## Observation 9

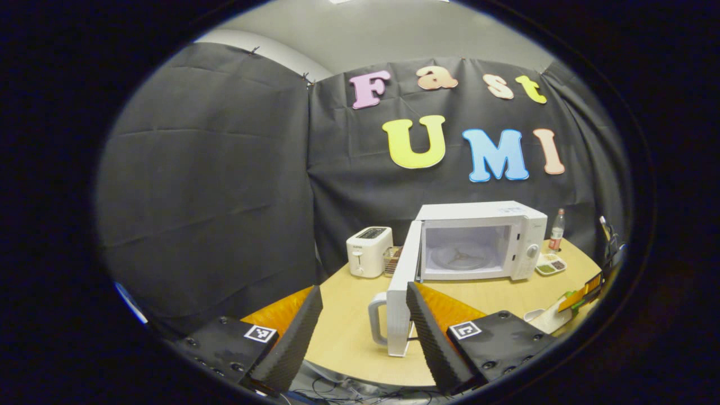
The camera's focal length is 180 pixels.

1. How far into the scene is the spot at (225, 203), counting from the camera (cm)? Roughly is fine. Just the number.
61
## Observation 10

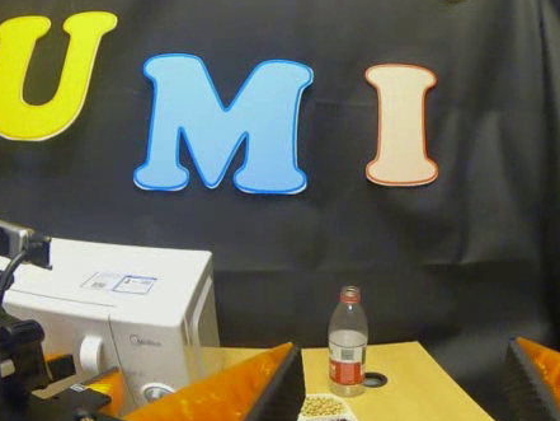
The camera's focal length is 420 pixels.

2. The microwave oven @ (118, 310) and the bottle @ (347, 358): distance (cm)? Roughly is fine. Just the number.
35
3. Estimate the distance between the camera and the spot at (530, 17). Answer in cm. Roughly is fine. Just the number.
73
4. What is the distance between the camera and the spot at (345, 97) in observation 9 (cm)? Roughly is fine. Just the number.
101
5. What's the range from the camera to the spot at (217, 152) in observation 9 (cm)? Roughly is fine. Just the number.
57
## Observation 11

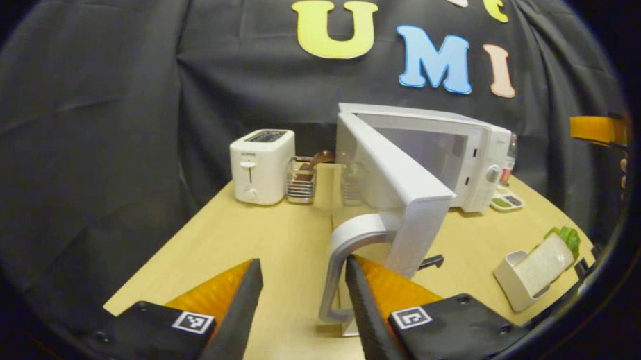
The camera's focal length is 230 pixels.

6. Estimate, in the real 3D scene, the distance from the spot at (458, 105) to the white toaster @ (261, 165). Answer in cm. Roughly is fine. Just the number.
89
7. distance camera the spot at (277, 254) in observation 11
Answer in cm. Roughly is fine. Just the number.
41
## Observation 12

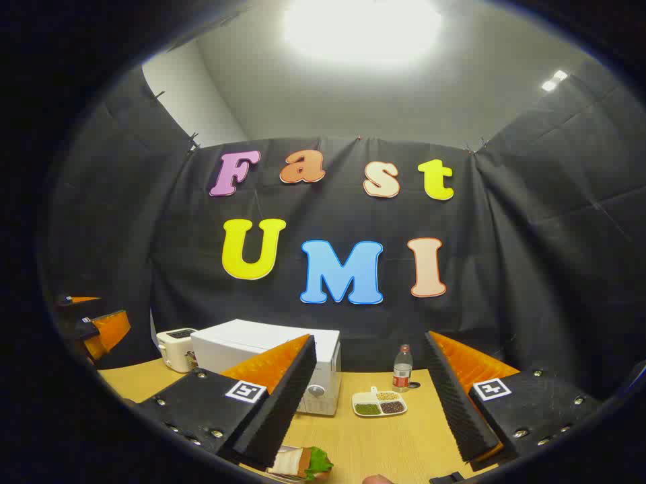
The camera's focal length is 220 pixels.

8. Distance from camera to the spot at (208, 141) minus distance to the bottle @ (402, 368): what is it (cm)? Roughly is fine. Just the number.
121
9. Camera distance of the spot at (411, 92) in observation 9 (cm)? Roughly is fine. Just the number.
84
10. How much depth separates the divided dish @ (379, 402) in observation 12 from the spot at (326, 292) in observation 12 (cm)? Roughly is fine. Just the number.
39
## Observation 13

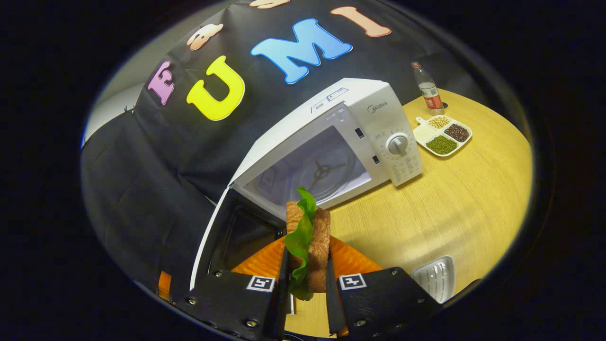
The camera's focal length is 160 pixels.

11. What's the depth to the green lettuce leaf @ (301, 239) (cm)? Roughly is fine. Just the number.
10
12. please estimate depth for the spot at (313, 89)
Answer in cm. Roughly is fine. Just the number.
50
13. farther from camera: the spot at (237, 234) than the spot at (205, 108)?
Nope
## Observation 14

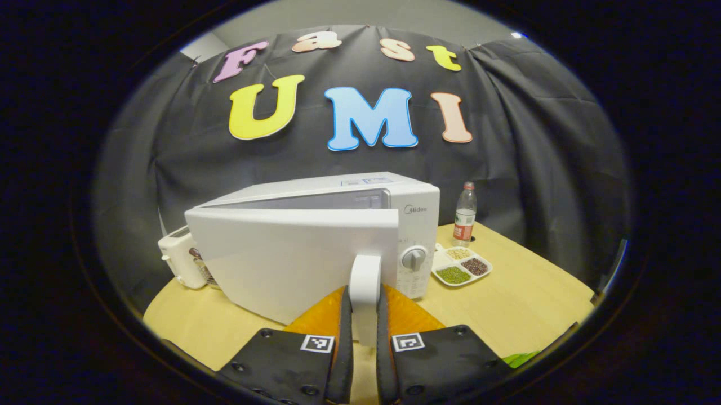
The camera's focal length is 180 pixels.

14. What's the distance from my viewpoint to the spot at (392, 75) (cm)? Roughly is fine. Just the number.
59
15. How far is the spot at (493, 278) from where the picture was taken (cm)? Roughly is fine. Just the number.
34
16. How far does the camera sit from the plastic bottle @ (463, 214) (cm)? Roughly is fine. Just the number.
49
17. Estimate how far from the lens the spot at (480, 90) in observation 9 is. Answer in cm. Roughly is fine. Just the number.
65
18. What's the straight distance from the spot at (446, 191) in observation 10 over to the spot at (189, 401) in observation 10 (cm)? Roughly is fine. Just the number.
80
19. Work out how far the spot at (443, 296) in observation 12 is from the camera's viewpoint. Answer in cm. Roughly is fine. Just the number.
76
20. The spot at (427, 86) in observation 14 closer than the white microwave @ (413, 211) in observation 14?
Nope
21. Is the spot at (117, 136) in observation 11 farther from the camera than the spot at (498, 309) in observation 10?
Nope
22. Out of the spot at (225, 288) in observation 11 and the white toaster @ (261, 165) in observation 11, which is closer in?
spot at (225, 288) in observation 11
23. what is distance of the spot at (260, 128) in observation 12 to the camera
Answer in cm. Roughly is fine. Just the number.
222
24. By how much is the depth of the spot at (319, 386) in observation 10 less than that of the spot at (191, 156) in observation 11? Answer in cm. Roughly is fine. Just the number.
25
